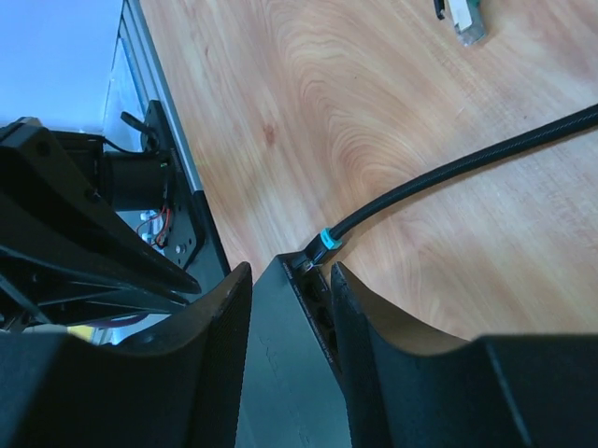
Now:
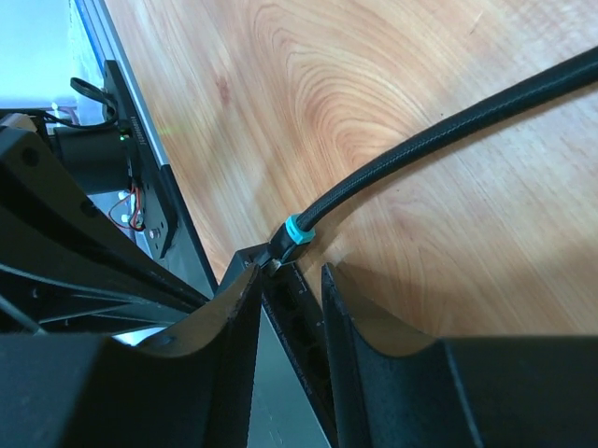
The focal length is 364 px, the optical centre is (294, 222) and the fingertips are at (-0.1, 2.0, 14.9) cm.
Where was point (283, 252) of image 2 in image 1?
[315, 256]
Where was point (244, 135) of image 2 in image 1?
[284, 170]
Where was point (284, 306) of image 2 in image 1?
[311, 298]
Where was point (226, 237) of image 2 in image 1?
[254, 251]
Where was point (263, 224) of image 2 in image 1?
[293, 239]
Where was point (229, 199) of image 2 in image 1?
[263, 220]
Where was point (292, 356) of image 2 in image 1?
[318, 334]
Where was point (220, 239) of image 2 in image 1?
[247, 253]
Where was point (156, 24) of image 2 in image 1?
[210, 79]
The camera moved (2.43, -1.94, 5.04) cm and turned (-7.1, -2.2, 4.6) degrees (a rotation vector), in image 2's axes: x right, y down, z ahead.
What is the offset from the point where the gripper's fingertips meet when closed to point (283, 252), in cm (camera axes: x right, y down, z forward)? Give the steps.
Match in image 1: (315, 256)
Lens distortion: small
Corrected for the turn = (315, 256) rotated by (7.1, 2.2, -4.6) degrees = (330, 209)
Disparity in x = 330 - 283 = 47 px
Pixels from centre = 330 - 294 = 36 px
Depth = (focal length * move right - pixels from centre * move ahead) / disparity = (364 * 2.43 - 36 * 5.04) / 47 = (884.52 - 181.44) / 47 = 703.08 / 47 = 15.0 cm
Right of the camera = (x - centre x) * depth / focal length = (283 - 294) * 15.0 / 364 = -0.5 cm
Down from the camera = (y - centre y) * depth / focal length = (252 - 222) * 15.0 / 364 = 1.2 cm
From the fingertips = (right, down, depth) - fingertips = (-0.5, 1.2, 15.0) - (-0.1, 2.0, 14.9) = (-0.4, -0.8, 0.1) cm
Between the fingers? maybe
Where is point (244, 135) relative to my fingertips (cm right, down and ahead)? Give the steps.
Match in image 1: (284, 170)
Lens distortion: small
Corrected for the turn = (284, 170) rotated by (7.1, 2.2, -4.6) degrees = (292, 123)
Disparity in x = 292 - 244 = 48 px
Pixels from centre = 292 - 294 = -2 px
Depth = (focal length * move right - pixels from centre * move ahead) / disparity = (364 * 2.43 - (-2) * 5.04) / 48 = (884.52 - (-10.08)) / 48 = 894.6 / 48 = 18.6 cm
Right of the camera = (x - centre x) * depth / focal length = (244 - 294) * 18.6 / 364 = -2.6 cm
Down from the camera = (y - centre y) * depth / focal length = (135 - 222) * 18.6 / 364 = -4.4 cm
From the fingertips = (right, down, depth) - fingertips = (-2.6, -4.4, 18.6) - (-0.1, 2.0, 14.9) = (-2.5, -6.4, 3.7) cm
Between the fingers? no
